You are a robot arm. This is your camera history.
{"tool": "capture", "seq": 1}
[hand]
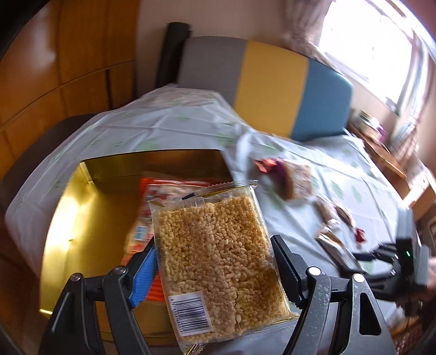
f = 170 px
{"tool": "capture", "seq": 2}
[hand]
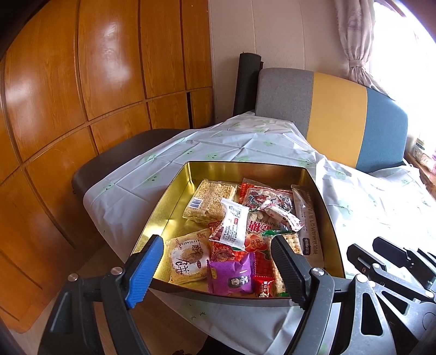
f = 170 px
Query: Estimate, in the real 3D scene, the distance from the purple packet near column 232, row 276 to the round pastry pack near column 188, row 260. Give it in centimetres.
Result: 6.6
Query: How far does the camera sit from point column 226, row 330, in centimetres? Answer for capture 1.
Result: 7.0
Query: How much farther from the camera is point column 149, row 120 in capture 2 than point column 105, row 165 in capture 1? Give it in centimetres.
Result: 64.1
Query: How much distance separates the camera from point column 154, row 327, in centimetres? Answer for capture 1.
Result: 13.6
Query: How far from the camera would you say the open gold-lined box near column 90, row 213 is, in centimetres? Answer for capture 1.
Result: 22.4
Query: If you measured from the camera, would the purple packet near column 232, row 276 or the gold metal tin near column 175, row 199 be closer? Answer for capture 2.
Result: purple packet
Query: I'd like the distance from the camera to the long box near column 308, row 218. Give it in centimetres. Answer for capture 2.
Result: 25.3
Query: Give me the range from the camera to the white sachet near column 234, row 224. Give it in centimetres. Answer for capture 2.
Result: 23.8
